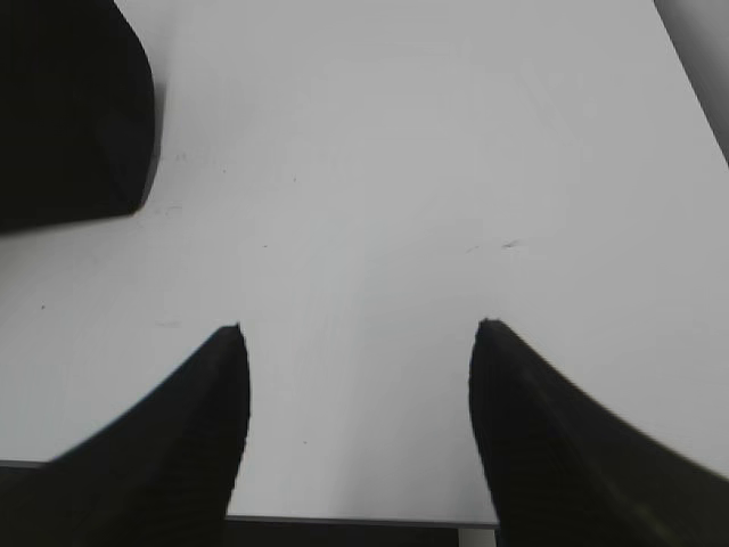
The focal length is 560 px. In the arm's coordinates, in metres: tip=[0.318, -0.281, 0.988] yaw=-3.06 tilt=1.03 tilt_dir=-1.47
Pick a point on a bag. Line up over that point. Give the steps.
Bag: at (68, 103)
Going straight down, the gripper lands at: (373, 527)
Error right in the picture: about -0.179 m
Error up in the picture: about 0.228 m
Picture right, in the arm's axes = (cos(yaw), sin(yaw)) = (cos(-3.06), sin(-3.06)) = (-0.997, -0.082)
Picture up, in the arm's axes = (-sin(yaw), cos(yaw)) = (0.082, -0.997)
Move = error right * picture right + error up * picture up = -0.179 * (-0.997, -0.082) + 0.228 * (0.082, -0.997) = (0.197, -0.213) m
Target = tip + move = (0.318, -0.281) + (0.197, -0.213) = (0.515, -0.494) m
Length of the move = sqrt(0.197^2 + (-0.213)^2) = 0.290 m
Lined up already (within 0.02 m)? 0.290 >= 0.02, so no
